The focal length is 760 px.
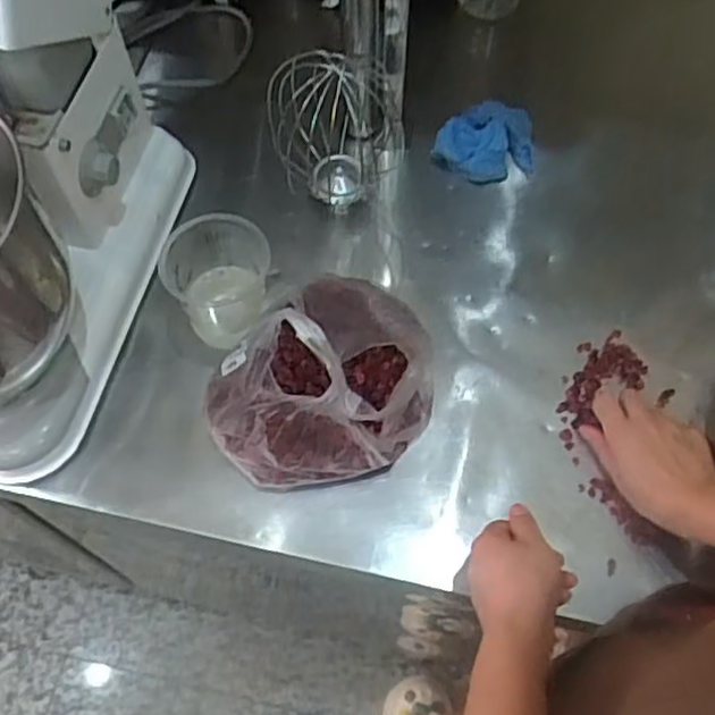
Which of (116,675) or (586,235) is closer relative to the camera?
(586,235)

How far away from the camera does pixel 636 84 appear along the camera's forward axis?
876 millimetres

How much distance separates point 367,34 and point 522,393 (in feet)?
1.436

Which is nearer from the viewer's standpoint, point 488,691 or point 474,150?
point 488,691

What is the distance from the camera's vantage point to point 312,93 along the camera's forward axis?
670 mm

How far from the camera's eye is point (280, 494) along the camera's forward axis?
652 millimetres

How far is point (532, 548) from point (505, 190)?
0.417 m

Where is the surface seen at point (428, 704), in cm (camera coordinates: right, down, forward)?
(11.6, 56.6, 124.1)

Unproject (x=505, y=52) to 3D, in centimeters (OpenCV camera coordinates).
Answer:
(19.2, -39.5, 98.6)

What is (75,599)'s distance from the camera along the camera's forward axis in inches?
53.75

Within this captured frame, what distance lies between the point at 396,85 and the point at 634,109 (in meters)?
0.270

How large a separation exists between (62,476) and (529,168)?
0.556 meters

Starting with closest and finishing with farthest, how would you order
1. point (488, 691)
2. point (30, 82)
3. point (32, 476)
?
point (488, 691) < point (30, 82) < point (32, 476)

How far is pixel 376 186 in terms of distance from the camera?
0.795m

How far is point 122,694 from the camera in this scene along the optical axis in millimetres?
1297

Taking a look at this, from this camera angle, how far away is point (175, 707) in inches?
50.69

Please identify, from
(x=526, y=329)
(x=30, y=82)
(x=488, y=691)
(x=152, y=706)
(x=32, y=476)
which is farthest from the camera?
(x=152, y=706)

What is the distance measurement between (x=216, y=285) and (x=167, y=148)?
0.169 meters

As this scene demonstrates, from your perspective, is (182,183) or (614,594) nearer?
(614,594)

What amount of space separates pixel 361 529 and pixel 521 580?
0.635ft

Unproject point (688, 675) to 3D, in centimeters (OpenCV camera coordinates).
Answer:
(14.9, 14.3, 34.3)

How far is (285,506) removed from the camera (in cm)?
65.0

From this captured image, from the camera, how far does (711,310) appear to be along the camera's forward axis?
0.732m
